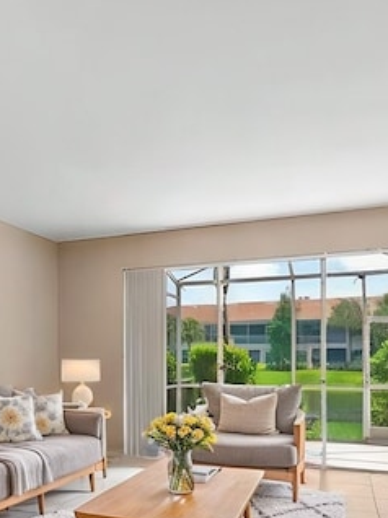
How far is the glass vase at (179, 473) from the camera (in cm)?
299.0
